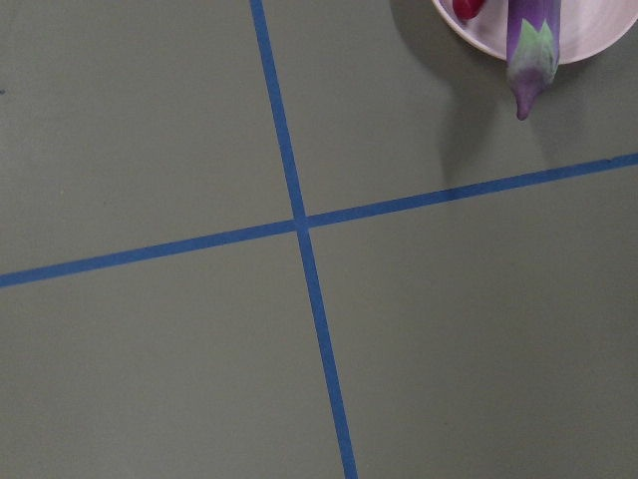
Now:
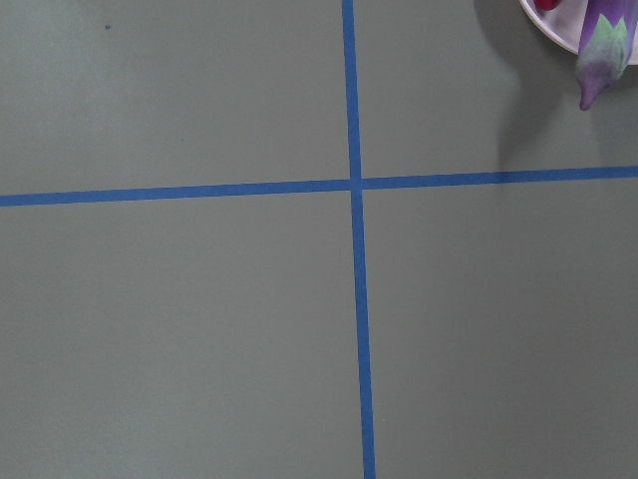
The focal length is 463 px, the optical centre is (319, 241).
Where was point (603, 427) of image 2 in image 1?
[635, 392]
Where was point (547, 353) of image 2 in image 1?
[570, 323]
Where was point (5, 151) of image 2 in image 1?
out of view
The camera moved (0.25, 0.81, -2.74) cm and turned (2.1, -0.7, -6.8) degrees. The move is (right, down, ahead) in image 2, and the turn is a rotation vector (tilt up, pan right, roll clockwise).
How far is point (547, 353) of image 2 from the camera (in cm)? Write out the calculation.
Match in image 1: (570, 323)
Lens distortion: small
Without the rotation = (570, 323) rotated by (-2.1, 0.7, 6.8) degrees = (567, 371)
Parallax in x = 567 - 547 = 20 px
Pixels from centre = 567 - 319 = 248 px
Depth = (focal length * move right - pixels from centre * move ahead) / parallax = (463 * 0.25 - 248 * (-2.74)) / 20 = (115.75 - (-679.52)) / 20 = 795.27 / 20 = 39.8 cm
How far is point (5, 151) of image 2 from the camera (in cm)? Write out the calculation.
Match in image 1: out of view, so can't triangulate
Estimated depth: about 42.3 cm
